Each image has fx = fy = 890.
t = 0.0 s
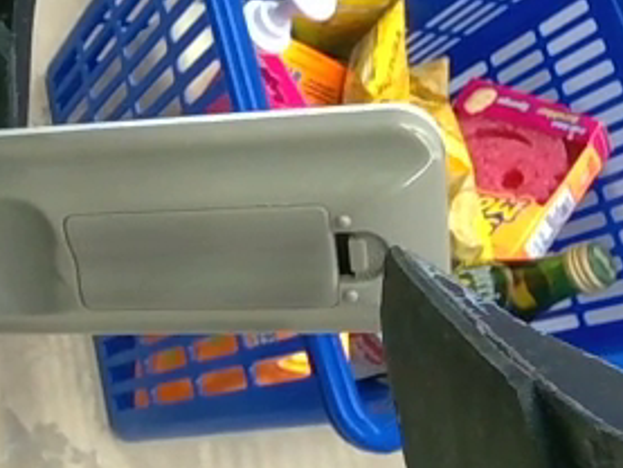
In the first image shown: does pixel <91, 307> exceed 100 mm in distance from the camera yes
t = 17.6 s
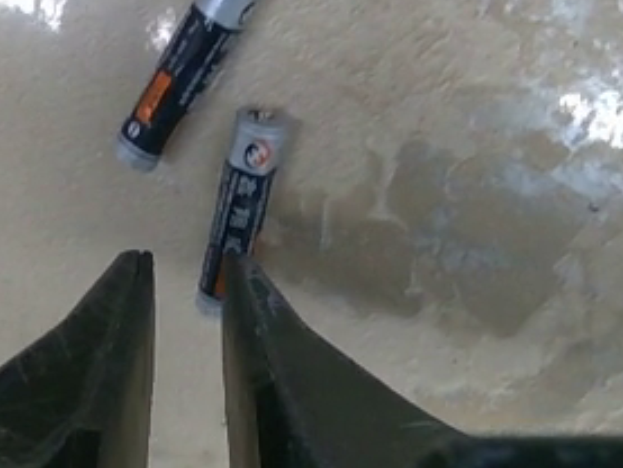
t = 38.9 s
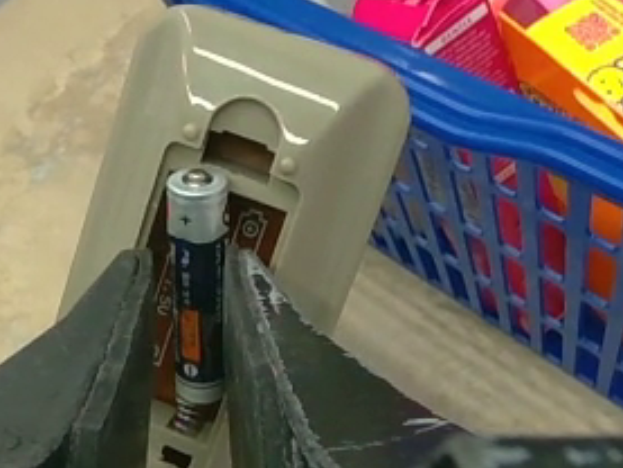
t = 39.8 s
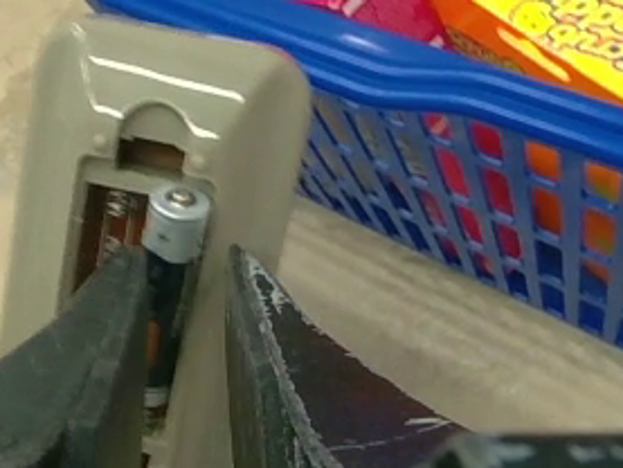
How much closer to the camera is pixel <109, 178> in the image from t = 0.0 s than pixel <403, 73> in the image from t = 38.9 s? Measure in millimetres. 53
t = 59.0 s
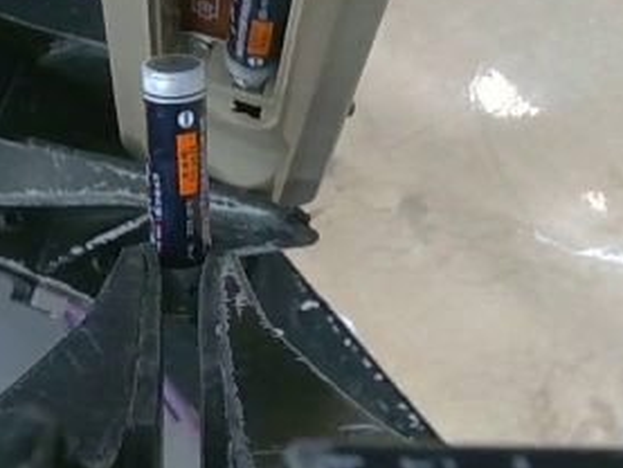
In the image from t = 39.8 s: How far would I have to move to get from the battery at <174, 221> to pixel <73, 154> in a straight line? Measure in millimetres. 21
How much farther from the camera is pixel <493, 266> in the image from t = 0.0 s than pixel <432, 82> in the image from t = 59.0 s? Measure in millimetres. 116
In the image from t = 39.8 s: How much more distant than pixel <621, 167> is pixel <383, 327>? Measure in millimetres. 215
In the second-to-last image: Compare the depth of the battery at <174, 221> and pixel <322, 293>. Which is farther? pixel <322, 293>
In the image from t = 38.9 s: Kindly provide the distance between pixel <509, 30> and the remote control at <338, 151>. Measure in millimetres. 177
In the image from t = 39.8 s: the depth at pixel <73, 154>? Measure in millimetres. 143
